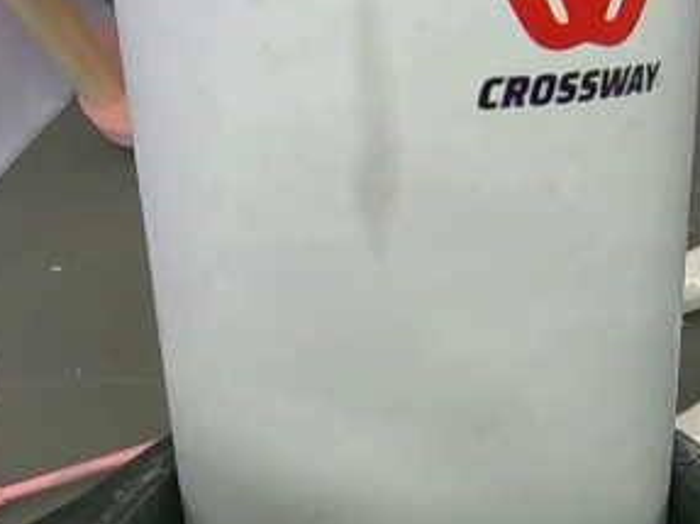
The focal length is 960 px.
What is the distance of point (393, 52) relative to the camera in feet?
0.282

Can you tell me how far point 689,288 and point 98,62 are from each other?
15.92 inches

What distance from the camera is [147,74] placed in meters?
0.099

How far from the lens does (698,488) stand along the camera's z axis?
0.369 ft

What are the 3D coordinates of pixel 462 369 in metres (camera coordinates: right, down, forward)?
(0.011, 0.011, 0.093)

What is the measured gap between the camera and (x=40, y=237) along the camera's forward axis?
0.634m

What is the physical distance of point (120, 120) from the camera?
634mm

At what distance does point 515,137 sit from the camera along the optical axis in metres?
0.088

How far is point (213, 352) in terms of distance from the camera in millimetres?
101

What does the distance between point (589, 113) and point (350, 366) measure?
0.110ft

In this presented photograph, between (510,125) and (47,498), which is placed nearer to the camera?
(510,125)

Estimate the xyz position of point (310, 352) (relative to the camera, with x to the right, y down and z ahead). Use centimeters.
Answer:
(-0.4, 0.9, 9.5)

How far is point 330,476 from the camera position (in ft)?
0.320

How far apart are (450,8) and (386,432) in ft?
0.134

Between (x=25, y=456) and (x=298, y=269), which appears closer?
(x=298, y=269)

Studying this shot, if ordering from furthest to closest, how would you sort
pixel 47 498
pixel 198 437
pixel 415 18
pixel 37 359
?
pixel 37 359 → pixel 47 498 → pixel 198 437 → pixel 415 18

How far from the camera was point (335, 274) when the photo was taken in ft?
0.302

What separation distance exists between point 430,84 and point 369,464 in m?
0.038

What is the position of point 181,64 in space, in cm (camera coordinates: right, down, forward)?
(-1.6, -1.9, 9.5)

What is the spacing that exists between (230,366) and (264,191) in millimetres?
20

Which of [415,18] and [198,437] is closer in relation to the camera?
[415,18]

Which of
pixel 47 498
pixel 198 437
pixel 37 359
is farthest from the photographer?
pixel 37 359

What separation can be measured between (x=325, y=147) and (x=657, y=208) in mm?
36
